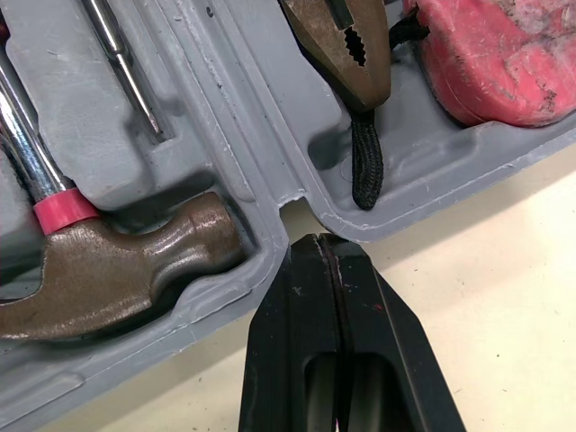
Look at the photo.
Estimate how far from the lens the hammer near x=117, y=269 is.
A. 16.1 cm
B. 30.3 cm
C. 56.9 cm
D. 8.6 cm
D
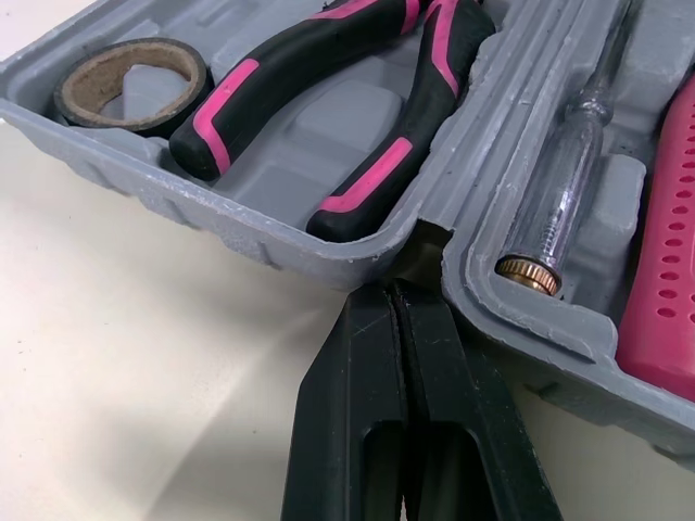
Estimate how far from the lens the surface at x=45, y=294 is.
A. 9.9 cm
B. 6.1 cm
A
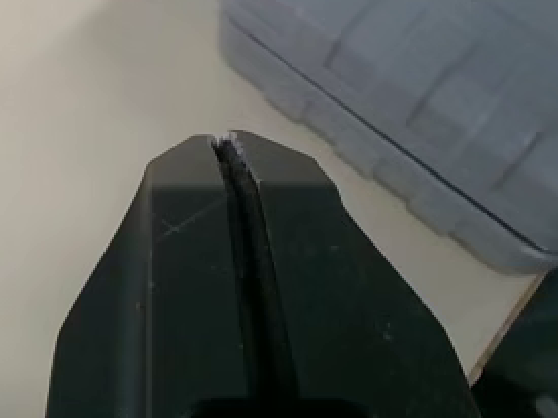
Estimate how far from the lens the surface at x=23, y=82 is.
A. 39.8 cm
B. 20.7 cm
B
